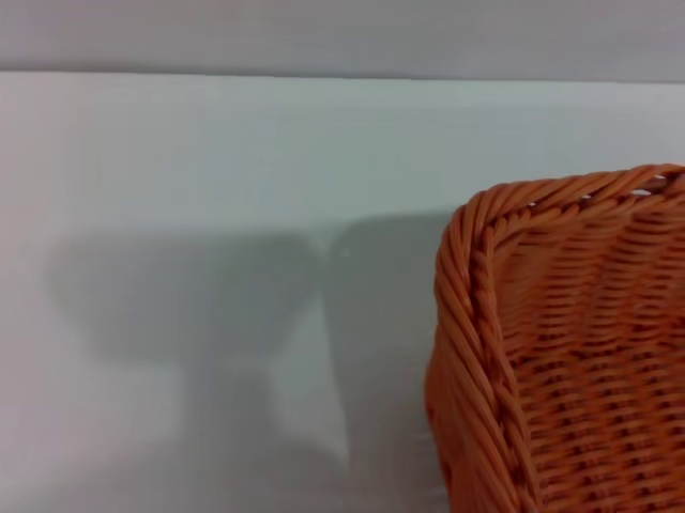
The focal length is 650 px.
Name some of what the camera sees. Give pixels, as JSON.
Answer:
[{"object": "orange basket", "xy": [482, 321]}]

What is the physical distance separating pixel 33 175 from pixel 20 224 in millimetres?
28

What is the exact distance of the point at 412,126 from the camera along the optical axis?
387 mm

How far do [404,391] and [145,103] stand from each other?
0.210 m

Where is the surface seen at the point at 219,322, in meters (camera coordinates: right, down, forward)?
(-0.056, 0.031, 0.319)

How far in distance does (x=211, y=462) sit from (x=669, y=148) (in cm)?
33.1

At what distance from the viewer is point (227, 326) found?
0.319m

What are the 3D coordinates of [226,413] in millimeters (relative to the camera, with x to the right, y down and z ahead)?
(-50, 71, 302)

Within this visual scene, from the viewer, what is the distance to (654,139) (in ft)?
1.355

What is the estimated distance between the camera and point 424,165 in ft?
1.239

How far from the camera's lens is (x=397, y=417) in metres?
0.315

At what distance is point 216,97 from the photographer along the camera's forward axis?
14.65 inches

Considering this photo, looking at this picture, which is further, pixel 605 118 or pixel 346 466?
pixel 605 118

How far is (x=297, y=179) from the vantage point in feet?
1.180

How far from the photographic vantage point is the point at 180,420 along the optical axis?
11.69 inches
